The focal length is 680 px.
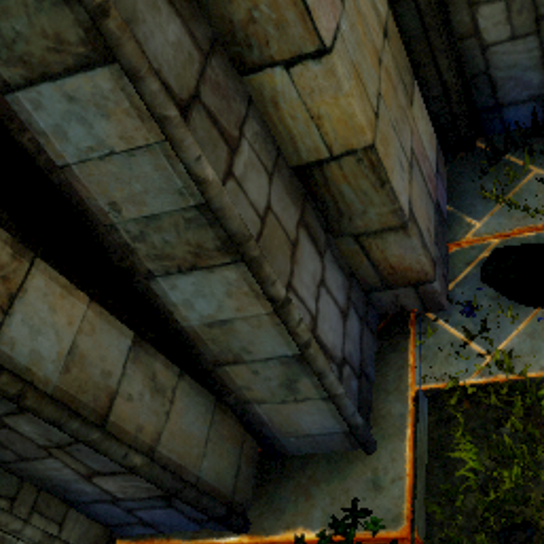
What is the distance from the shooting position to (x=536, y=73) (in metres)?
4.88

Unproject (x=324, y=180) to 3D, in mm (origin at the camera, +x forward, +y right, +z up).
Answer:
(3820, 319, 528)

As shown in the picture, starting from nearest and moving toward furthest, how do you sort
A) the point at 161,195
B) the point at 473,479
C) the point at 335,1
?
the point at 161,195 → the point at 335,1 → the point at 473,479

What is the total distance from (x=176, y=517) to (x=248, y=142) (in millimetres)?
2318

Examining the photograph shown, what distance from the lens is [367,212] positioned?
13.0 feet

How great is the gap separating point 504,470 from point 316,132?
2191 millimetres

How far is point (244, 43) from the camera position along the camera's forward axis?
3193 millimetres

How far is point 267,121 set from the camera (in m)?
3.55

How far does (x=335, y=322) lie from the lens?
401 centimetres

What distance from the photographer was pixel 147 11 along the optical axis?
2700 mm

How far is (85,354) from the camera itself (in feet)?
11.5

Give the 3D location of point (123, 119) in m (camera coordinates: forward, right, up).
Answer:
(2.74, -0.57, 0.61)

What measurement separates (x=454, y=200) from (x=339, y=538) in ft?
8.64

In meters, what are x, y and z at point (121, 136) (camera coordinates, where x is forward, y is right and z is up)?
(2.81, -0.59, 0.56)

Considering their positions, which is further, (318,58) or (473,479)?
(473,479)

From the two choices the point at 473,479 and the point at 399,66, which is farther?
the point at 399,66

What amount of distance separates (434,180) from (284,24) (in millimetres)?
2234

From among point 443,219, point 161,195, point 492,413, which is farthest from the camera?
point 443,219

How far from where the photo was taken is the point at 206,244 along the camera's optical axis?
317cm

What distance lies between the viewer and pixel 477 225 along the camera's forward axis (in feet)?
16.1

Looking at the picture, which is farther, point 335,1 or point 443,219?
point 443,219

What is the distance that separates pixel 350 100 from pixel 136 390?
1885mm

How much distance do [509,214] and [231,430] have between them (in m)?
2.49
